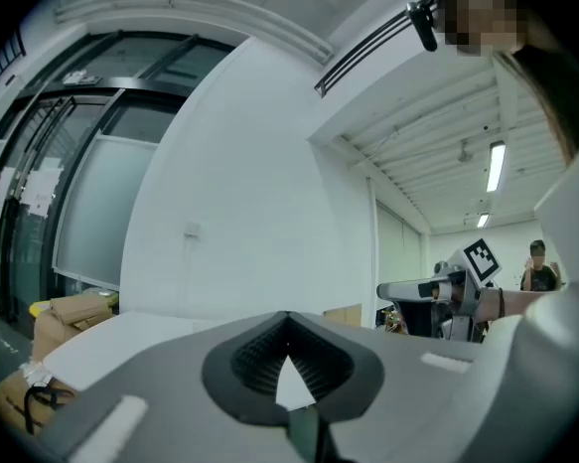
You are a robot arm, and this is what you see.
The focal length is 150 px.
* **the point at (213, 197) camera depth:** 89.3 cm
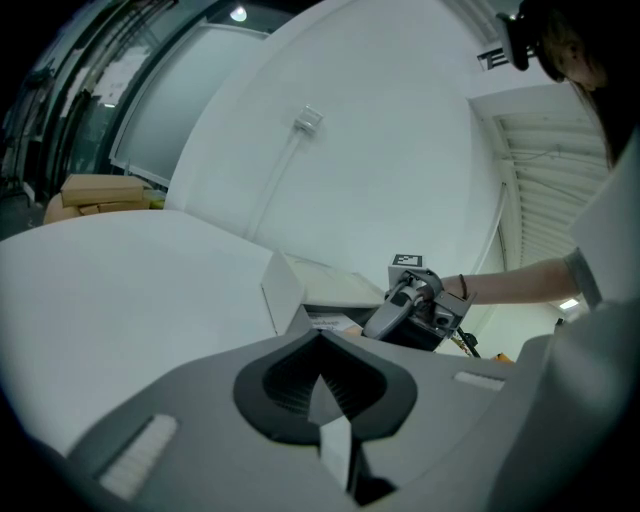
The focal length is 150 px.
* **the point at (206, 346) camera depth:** 14.8 cm
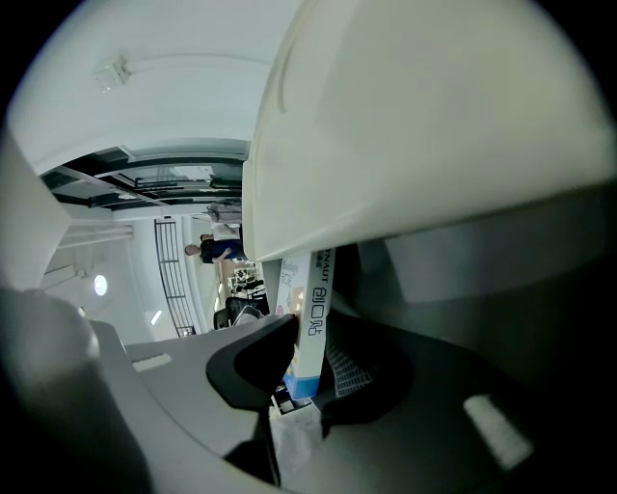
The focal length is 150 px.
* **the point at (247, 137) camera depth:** 50.8 cm
